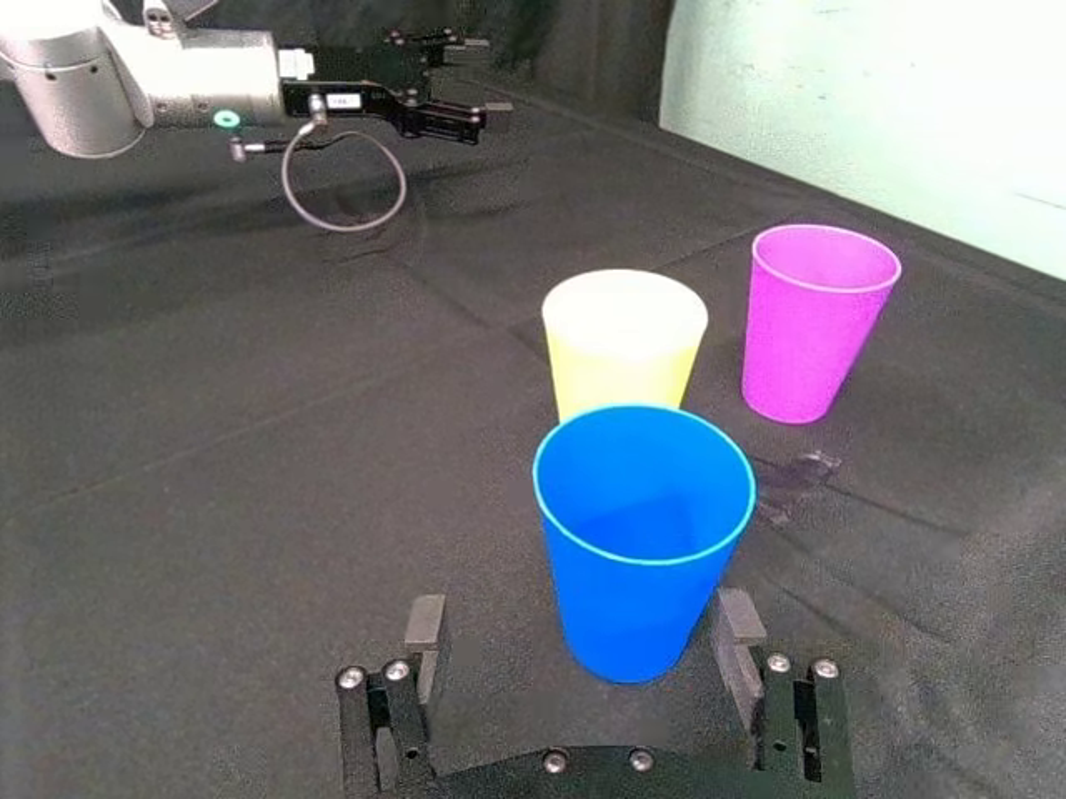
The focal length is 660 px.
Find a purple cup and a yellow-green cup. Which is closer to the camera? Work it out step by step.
Purple cup: pixel (835, 273), depth ≈ 31.8 cm
Yellow-green cup: pixel (623, 328), depth ≈ 28.0 cm
Compare the depths: 28.0 < 31.8
Closer to the camera: yellow-green cup
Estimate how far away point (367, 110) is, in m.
0.433
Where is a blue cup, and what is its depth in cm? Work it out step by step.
Position in the image: (645, 490)
Edges: (629, 406), (678, 657)
Size in the image = sqrt((678 - 629)^2 + (657 - 406)^2) = 256 px
Actual size ≈ 8.6 cm
Distance from the camera = focal length * actual size / size in the image = 660 * 8.6 / 256 = 22.2 cm
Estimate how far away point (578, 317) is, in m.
0.271
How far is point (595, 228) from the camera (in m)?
0.500
